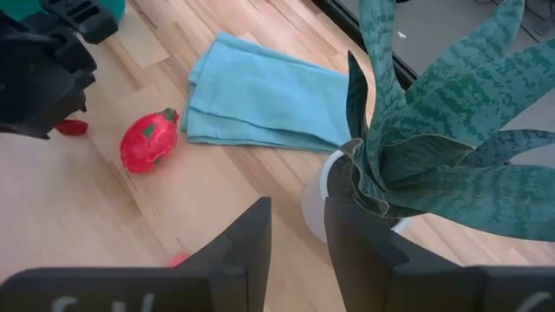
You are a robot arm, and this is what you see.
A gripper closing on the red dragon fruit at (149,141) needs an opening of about 4.7 centimeters.
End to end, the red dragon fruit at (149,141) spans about 7.6 centimeters.
